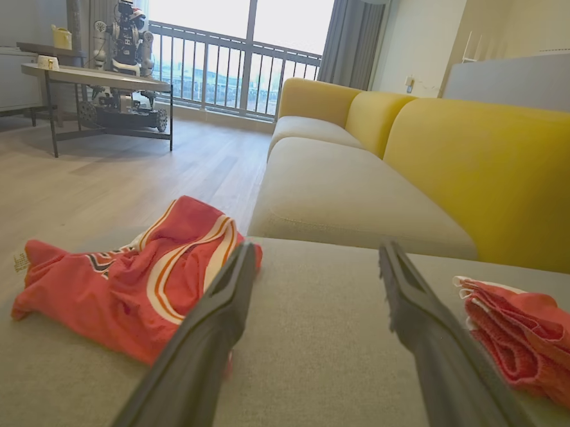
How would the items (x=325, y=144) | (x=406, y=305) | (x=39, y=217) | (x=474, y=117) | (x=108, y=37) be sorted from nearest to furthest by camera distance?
(x=406, y=305), (x=474, y=117), (x=39, y=217), (x=325, y=144), (x=108, y=37)

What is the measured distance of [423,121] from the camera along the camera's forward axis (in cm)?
130.8

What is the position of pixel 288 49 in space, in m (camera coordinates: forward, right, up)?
(3.812, 0.047, 1.958)

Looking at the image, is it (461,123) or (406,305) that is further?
(461,123)

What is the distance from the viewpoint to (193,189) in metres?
1.780

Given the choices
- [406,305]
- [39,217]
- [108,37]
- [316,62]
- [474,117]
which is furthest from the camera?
[316,62]

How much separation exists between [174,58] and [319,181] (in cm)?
376.1

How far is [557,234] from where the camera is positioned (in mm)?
667

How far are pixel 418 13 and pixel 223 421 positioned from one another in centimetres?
295.5

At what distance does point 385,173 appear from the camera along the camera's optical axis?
3.984 ft

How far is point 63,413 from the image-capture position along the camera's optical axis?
0.226 metres

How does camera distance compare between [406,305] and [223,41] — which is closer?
[406,305]

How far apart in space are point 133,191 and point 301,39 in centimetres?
306.7

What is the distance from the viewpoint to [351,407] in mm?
247

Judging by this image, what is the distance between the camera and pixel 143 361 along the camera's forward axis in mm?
255

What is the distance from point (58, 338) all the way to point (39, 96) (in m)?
2.844

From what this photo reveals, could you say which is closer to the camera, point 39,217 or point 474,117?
point 474,117

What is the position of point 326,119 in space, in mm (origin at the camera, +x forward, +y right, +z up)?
(2937, 389, 874)

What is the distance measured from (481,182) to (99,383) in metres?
0.942

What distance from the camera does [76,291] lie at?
300 millimetres

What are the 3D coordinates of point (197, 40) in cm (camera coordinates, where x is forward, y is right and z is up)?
(384.4, -101.9, 204.6)

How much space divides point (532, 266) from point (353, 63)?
345.7 centimetres

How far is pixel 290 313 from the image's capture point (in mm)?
342
